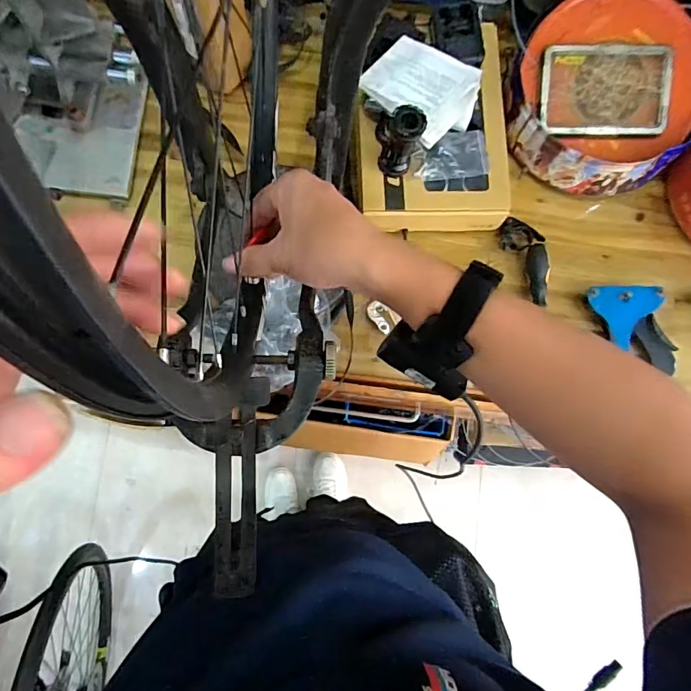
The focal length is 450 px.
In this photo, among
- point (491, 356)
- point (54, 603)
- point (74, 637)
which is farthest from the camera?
point (74, 637)

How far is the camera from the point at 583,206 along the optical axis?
818 mm

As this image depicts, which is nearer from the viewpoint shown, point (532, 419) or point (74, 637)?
point (532, 419)

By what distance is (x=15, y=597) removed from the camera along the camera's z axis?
1202 mm

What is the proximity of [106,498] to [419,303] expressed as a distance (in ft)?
4.75

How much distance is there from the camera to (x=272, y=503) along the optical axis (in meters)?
1.29

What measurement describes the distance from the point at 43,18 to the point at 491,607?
2.862ft

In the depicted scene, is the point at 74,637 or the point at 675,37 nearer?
the point at 675,37

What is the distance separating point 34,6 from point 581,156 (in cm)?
76.1

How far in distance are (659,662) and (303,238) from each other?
1.009ft

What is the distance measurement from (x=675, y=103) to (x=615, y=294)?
299 millimetres

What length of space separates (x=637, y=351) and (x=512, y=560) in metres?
0.65

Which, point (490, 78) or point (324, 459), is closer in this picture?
point (490, 78)

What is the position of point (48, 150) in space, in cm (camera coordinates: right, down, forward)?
(-48.4, -31.0, 74.5)

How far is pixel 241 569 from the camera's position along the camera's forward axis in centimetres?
29.3

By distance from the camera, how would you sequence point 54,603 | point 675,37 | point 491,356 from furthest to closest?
point 54,603, point 675,37, point 491,356

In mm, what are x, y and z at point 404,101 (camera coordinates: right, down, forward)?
(79, -330, 667)

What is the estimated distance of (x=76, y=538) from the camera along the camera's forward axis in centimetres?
131.8

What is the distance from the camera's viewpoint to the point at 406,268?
28.7cm

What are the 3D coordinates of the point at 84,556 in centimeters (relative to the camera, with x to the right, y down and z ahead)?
(-64.7, 52.6, 103.4)

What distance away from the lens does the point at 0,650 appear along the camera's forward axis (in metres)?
1.23

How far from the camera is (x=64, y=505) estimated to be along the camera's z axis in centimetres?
131.6

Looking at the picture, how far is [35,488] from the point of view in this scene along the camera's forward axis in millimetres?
1291
